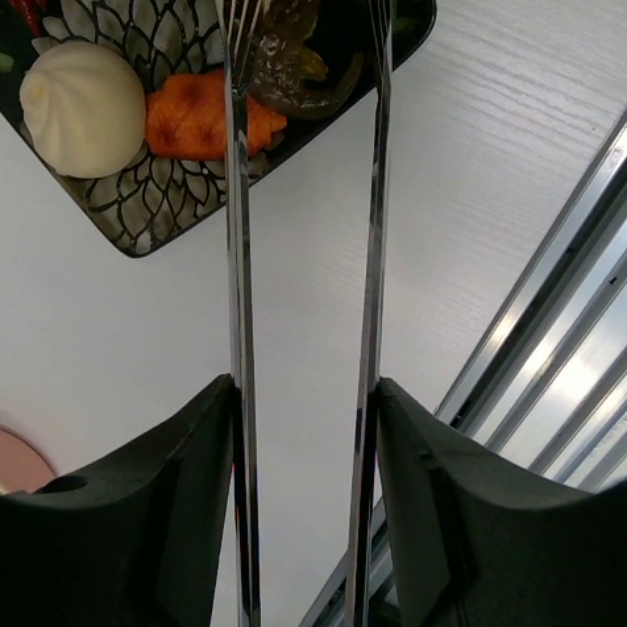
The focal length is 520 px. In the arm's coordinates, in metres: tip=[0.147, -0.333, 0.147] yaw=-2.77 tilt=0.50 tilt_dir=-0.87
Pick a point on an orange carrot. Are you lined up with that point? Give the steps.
Orange carrot: pixel (186, 112)
Going straight down, the gripper lands at: (357, 261)
Offset right in the image ~ -0.077 m
Offset up in the image ~ 0.073 m
Image right, in the arm's axes = (cos(yaw), sin(yaw)) = (cos(-2.77), sin(-2.77)) = (-0.932, -0.363)
Image up, in the arm's axes = (-sin(yaw), cos(yaw)) = (0.363, -0.932)
Move = offset right * image right + offset up * image up = -0.077 * (-0.932, -0.363) + 0.073 * (0.363, -0.932) = (0.098, -0.040) m
Goal = tip + move = (0.147, -0.333) + (0.098, -0.040) = (0.245, -0.373) m
Distance to move = sqrt(0.098**2 + (-0.040)**2) = 0.106 m
Lined up (within 0.02 m)? 0.106 >= 0.02, so no
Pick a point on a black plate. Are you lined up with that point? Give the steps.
Black plate: pixel (145, 204)
Going straight down, the gripper lands at: (357, 261)
Offset right in the image ~ -0.108 m
Offset up in the image ~ 0.028 m
Image right, in the arm's axes = (cos(yaw), sin(yaw)) = (cos(-2.77), sin(-2.77)) = (-0.932, -0.363)
Image up, in the arm's axes = (-sin(yaw), cos(yaw)) = (0.363, -0.932)
Move = offset right * image right + offset up * image up = -0.108 * (-0.932, -0.363) + 0.028 * (0.363, -0.932) = (0.111, 0.013) m
Goal = tip + move = (0.147, -0.333) + (0.111, 0.013) = (0.258, -0.320) m
Distance to move = sqrt(0.111**2 + 0.013**2) = 0.112 m
Lined up (within 0.02 m)? 0.112 >= 0.02, so no
